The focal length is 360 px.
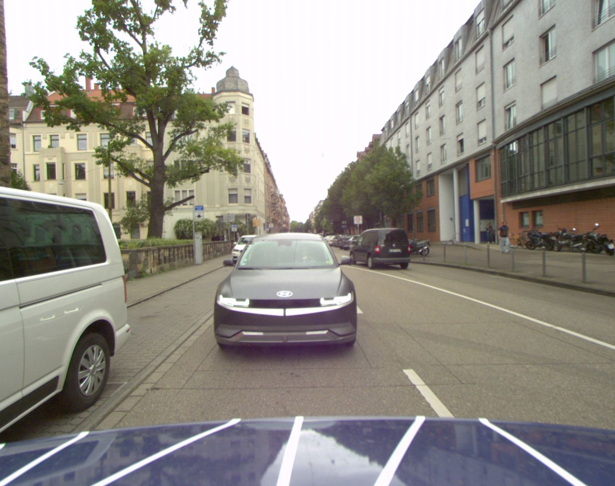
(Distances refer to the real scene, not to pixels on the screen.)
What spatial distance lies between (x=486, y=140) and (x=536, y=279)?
62.0 feet

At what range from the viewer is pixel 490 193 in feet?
87.1

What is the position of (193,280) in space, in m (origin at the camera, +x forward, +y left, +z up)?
(13.32, 4.27, -1.38)

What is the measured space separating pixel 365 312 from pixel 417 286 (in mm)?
4327

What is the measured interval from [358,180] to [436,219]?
12.2m

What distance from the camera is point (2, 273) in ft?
7.81

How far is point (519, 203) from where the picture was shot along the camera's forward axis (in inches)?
916

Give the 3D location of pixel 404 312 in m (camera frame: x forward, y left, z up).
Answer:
(7.75, -2.08, -1.48)

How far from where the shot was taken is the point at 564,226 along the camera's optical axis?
19446 millimetres

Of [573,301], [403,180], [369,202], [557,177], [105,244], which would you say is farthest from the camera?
[369,202]

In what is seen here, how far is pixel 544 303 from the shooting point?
8499 millimetres

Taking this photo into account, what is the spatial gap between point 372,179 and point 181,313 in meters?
35.4

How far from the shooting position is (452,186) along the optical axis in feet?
119

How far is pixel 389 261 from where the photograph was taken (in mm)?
14793

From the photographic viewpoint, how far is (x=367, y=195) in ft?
145

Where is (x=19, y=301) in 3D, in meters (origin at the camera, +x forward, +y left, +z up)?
(2.49, 2.03, -0.41)

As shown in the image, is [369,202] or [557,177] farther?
[369,202]

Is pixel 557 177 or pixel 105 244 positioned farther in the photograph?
pixel 557 177

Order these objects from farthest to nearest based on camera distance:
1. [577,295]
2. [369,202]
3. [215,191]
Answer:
[369,202] > [215,191] > [577,295]

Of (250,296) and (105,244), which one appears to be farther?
(250,296)

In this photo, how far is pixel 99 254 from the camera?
368 centimetres

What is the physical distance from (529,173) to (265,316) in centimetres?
2166

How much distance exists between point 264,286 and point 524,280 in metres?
10.5
